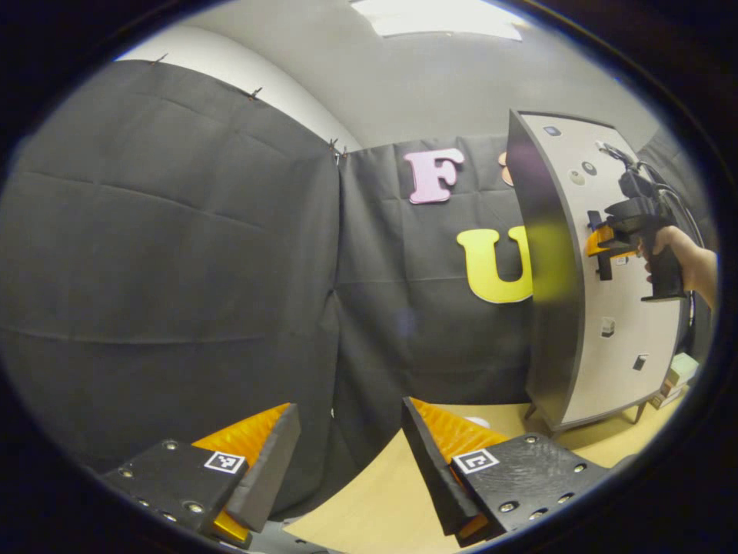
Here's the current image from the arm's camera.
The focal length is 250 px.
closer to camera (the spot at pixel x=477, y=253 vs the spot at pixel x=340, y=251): the spot at pixel x=477, y=253
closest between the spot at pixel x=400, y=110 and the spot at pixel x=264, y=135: the spot at pixel x=264, y=135
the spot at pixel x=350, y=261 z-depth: 113 centimetres
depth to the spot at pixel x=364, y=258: 112 centimetres
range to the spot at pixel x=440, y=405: 90 centimetres
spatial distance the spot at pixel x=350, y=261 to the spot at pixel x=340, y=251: 8 centimetres
